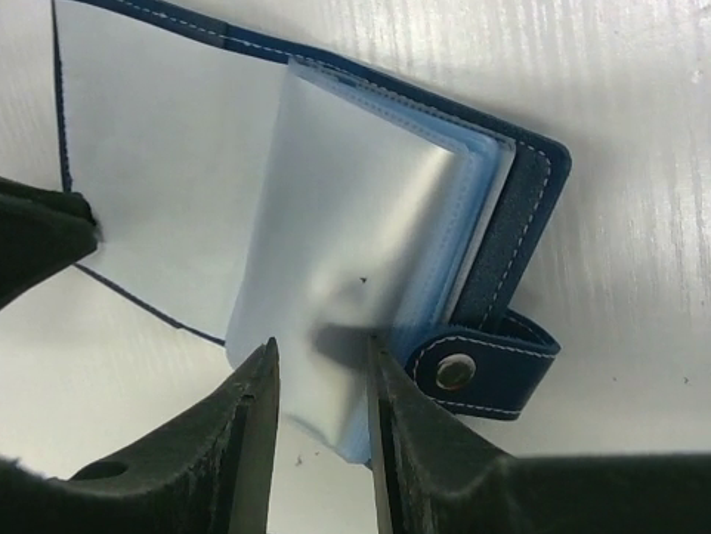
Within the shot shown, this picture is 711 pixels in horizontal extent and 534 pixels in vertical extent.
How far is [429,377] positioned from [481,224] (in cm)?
4.1

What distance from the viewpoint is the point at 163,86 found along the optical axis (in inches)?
6.92

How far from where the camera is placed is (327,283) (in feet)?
0.504

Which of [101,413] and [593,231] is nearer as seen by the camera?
[593,231]

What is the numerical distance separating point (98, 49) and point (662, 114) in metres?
0.162

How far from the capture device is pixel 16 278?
17.8cm

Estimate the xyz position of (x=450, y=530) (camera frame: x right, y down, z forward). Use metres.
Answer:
(0.008, 0.021, 0.046)

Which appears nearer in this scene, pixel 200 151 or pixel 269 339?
pixel 269 339

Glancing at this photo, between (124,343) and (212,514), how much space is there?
16.5cm

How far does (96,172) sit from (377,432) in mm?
142

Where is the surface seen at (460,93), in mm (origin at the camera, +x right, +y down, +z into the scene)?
(27, -44, 151)

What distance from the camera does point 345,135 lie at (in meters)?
0.145

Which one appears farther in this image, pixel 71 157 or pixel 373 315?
pixel 71 157

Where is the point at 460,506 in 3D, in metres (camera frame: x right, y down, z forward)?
(0.008, 0.018, 0.042)

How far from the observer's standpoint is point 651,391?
0.153m

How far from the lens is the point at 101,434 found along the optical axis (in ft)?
0.807

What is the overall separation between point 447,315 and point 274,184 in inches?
2.43

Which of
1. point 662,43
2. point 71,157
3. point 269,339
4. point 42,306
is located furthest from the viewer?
point 42,306

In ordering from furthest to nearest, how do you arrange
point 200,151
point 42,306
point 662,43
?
point 42,306 → point 200,151 → point 662,43

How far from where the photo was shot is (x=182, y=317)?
207mm

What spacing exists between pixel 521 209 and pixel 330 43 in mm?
69

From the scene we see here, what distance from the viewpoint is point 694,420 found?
0.151 metres

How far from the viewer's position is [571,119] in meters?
0.142
